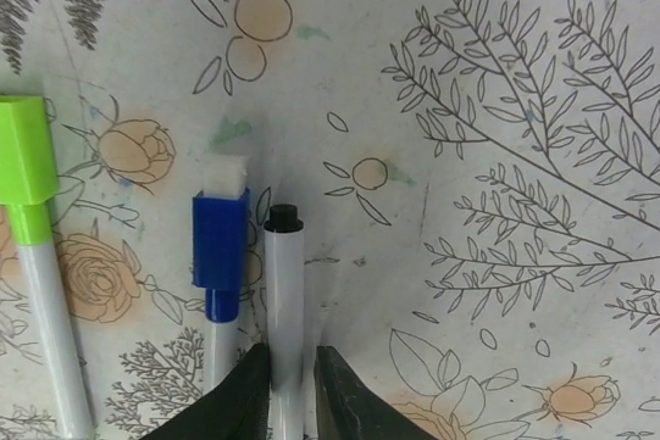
Grasp planning: width of the blue cap?
1.2 cm
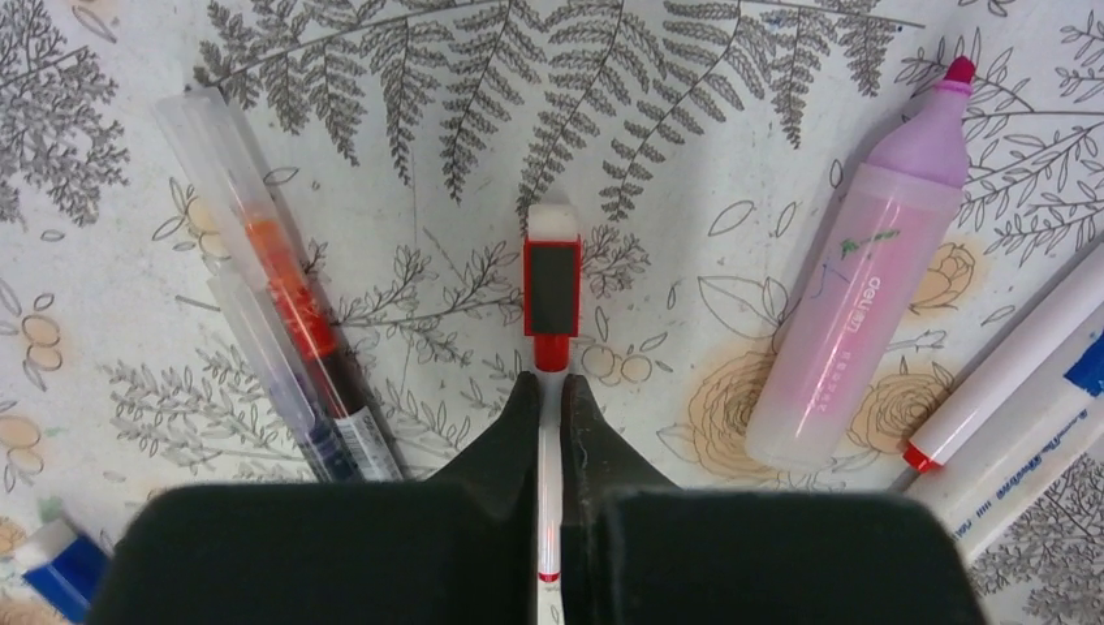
Grasp planning: width of the pink highlighter?
1) 10.3 cm 2) 4.8 cm 3) 2.3 cm 4) 1.1 cm
3
